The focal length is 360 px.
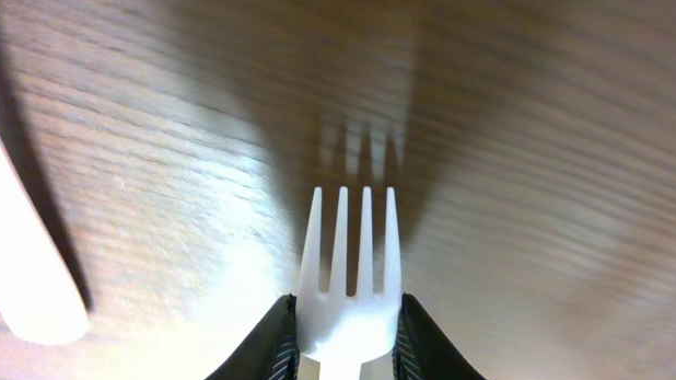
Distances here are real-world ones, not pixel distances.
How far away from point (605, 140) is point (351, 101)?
62 millimetres

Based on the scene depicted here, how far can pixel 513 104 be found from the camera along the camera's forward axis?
0.078 metres

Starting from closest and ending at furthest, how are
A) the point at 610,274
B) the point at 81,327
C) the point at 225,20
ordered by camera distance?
the point at 225,20
the point at 610,274
the point at 81,327

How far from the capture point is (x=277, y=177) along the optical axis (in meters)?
0.091

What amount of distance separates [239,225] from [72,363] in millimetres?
120

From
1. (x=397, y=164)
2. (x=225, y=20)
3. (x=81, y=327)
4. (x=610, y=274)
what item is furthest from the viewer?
(x=81, y=327)

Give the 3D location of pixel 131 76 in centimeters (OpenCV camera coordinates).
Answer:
(-4.3, -2.4, 7.5)

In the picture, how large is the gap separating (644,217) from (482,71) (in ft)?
0.231

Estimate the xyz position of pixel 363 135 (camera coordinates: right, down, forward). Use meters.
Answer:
(0.006, -0.013, 0.083)

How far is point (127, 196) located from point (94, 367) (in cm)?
11.0

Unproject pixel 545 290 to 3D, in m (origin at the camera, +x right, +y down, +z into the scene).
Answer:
(0.071, 0.035, 0.120)

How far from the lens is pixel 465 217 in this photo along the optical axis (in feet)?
0.326

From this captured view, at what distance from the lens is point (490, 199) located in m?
0.095

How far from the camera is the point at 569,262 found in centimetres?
11.1

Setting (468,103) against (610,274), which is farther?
(610,274)

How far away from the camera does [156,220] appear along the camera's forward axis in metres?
0.101

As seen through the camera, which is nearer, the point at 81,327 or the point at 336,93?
the point at 336,93

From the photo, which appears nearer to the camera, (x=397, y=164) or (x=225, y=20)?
(x=225, y=20)

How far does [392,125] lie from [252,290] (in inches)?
2.94

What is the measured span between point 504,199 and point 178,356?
0.142 metres

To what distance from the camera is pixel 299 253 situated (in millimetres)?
109

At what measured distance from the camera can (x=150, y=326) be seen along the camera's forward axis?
0.445ft

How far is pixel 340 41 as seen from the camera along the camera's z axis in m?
0.070
